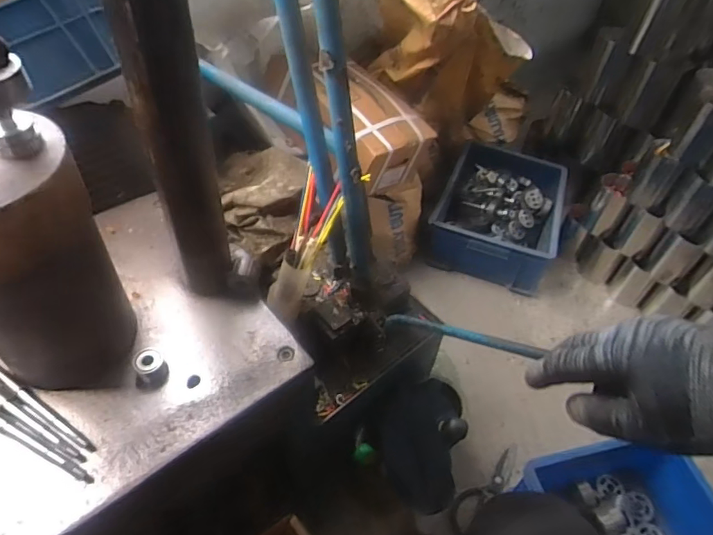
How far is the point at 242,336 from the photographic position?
59.6 cm

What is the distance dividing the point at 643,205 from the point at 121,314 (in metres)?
1.035

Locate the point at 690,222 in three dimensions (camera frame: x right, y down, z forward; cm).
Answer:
(67.9, -9.3, 98.6)

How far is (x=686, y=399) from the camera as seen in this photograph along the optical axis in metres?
0.295

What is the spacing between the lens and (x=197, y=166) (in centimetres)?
50.0

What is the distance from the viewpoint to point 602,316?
119.1 centimetres

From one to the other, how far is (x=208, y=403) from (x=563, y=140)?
1.173 m

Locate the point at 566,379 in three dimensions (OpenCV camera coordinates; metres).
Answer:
(0.153, 0.081, 0.360)

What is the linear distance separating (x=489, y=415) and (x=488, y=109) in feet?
2.686

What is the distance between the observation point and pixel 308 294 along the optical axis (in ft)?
2.460

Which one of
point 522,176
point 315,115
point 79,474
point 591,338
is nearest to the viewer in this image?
point 591,338

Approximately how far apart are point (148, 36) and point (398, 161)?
736 mm

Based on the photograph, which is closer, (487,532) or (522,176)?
(487,532)

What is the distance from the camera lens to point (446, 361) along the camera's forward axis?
1.086 metres

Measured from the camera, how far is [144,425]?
517 mm

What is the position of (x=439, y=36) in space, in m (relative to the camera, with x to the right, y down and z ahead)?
(0.161, -0.452, 0.945)

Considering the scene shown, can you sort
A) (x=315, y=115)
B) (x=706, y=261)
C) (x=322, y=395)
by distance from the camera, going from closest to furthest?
1. (x=315, y=115)
2. (x=322, y=395)
3. (x=706, y=261)

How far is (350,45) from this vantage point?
1331 mm

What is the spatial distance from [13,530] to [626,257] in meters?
1.209

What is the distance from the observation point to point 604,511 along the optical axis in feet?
2.766

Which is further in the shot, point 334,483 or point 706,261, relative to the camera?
point 706,261

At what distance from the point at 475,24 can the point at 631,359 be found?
0.819 meters

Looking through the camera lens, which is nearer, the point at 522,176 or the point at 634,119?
the point at 634,119
